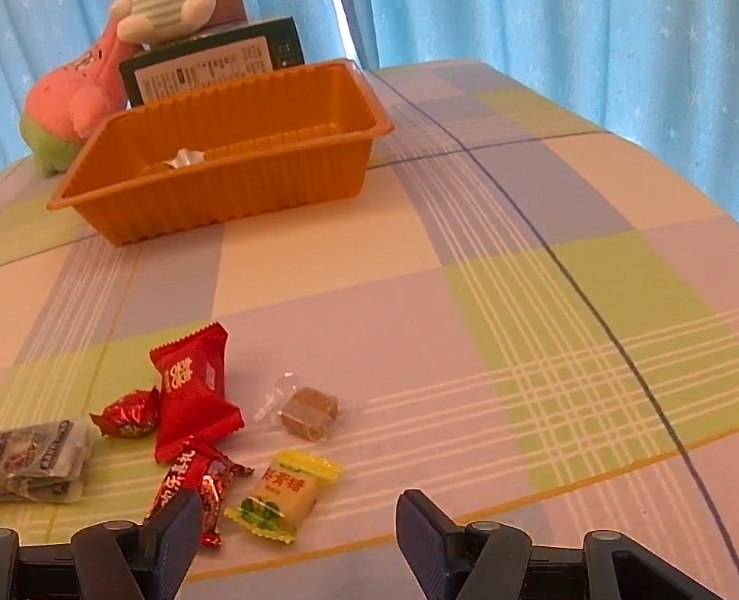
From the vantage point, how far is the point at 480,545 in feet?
0.295

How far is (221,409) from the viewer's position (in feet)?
0.790

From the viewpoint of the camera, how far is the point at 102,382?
297 mm

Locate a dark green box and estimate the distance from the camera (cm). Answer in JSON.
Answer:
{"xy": [219, 58], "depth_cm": 56.8}

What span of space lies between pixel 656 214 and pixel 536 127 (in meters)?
0.195

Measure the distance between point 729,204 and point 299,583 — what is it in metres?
1.061

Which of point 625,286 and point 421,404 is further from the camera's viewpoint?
point 625,286

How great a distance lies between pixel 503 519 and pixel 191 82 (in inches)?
22.12

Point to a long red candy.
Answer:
[199,482]

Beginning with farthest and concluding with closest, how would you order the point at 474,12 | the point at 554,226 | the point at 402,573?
1. the point at 474,12
2. the point at 554,226
3. the point at 402,573

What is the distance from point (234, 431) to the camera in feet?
0.786

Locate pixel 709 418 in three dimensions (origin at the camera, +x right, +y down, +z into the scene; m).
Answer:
(0.164, 0.050, 0.223)

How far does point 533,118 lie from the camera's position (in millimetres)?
554

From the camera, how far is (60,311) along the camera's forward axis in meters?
0.369

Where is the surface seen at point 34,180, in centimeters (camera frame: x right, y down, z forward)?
(-46.3, -18.5, 66.3)

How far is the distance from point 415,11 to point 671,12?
453mm

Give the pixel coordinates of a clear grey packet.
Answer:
(27, 461)

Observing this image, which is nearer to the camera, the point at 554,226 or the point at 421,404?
the point at 421,404

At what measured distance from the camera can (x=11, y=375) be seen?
314mm

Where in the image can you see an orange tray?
[123, 184]

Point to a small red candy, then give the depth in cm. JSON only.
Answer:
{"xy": [127, 415], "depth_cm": 24.7}

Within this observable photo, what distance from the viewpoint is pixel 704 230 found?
1.158 ft

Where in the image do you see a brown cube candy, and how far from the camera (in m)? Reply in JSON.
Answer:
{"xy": [306, 413], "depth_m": 0.246}
